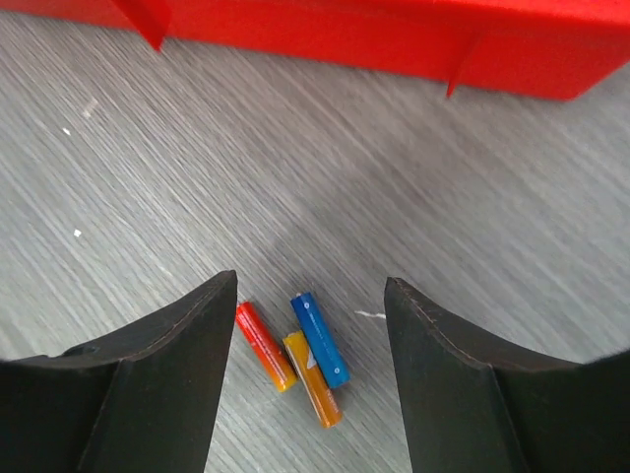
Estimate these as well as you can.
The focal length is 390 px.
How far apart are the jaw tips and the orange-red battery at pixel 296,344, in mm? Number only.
36
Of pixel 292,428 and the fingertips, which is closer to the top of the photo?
the fingertips
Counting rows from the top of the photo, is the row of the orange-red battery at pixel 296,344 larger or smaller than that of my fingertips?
larger
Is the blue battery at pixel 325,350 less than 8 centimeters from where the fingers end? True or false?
true
